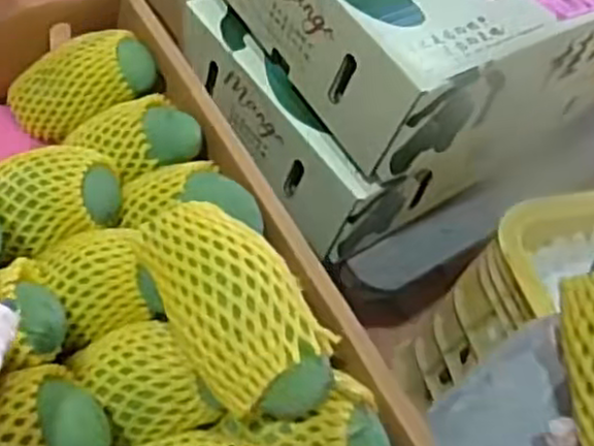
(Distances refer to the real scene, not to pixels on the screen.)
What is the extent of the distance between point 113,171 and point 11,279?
11.5 centimetres

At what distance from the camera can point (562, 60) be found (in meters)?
0.663

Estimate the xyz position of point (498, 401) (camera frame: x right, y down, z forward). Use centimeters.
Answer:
(11.5, 10.1, 48.1)

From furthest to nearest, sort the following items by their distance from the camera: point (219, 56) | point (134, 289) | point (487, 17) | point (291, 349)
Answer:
point (219, 56) → point (487, 17) → point (134, 289) → point (291, 349)

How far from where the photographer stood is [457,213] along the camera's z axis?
0.825m

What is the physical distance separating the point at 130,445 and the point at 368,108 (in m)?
0.323

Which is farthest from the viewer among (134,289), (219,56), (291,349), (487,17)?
(219,56)

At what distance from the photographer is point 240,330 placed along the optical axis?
1.260 ft

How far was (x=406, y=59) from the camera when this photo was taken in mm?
562

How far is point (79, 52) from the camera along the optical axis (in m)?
0.537

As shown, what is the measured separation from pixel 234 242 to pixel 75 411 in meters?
0.127

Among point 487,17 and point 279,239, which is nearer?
point 279,239

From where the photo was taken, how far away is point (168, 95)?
543 mm

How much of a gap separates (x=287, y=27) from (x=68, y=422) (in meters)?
0.404

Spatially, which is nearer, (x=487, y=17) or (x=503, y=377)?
(x=503, y=377)

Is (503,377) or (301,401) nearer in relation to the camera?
(301,401)

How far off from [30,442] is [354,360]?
0.190 metres

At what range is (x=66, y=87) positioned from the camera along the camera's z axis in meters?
0.547

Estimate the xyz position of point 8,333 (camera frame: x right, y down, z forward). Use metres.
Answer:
(-0.136, 0.053, 0.330)

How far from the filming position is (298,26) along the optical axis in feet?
2.086

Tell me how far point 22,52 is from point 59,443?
33.3 centimetres

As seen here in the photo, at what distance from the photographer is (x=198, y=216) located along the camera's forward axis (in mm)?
422

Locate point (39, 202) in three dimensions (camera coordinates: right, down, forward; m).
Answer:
(-0.178, -0.013, 0.474)
